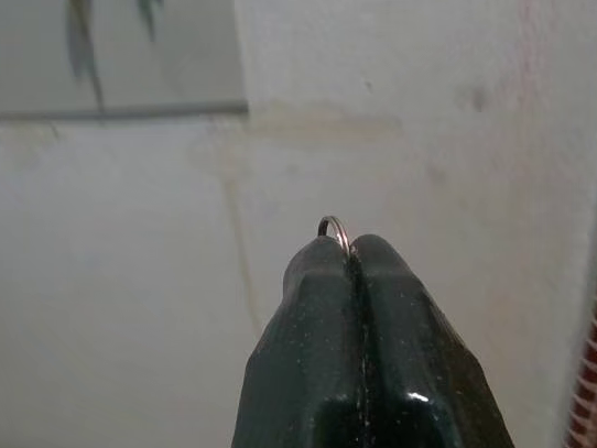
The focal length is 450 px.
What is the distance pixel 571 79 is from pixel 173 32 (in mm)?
282

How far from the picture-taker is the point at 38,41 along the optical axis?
37.7 centimetres

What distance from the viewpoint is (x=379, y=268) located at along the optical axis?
7.8cm

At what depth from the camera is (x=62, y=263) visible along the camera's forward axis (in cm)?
48.7

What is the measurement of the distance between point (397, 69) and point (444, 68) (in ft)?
0.104

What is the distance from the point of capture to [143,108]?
0.375 metres

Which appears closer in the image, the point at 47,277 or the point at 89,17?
the point at 89,17

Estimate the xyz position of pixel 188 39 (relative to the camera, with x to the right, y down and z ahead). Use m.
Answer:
(-0.083, -0.141, 0.338)

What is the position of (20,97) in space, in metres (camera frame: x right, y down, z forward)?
(-0.256, -0.116, 0.409)

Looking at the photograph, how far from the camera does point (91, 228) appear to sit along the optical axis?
45.1 cm

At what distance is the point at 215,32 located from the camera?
331 millimetres

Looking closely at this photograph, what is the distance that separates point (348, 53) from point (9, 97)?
0.320 metres

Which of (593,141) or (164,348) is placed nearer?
(593,141)

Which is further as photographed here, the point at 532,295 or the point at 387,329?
the point at 532,295

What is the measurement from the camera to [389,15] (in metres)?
0.296

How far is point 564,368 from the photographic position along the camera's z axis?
1.177 ft

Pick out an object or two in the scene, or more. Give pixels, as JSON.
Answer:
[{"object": "thin metal key ring", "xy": [334, 226]}]

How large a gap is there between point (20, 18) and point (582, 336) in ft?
1.731
